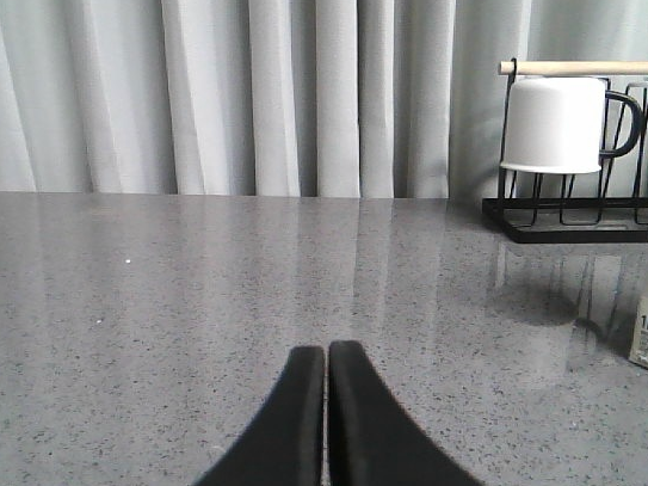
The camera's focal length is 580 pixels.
Compute the depth of the cup at (553, 127) in camera coordinates.
The cup at (553, 127) appears at a camera distance of 556mm.
Please check if the cup at (553, 127)'s width goes beyond 60mm. True or false?
true
